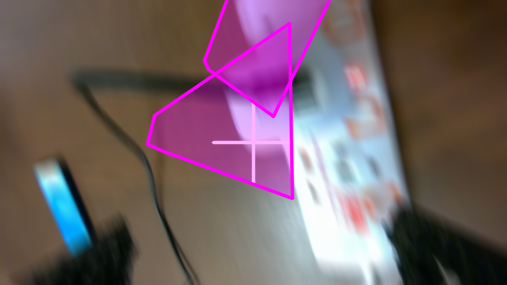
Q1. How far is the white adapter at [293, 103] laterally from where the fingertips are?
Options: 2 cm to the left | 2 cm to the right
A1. 2 cm to the right

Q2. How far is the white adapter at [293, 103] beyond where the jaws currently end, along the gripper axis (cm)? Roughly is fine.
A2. 5 cm

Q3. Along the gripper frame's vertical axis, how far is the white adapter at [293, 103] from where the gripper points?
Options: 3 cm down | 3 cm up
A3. 3 cm up

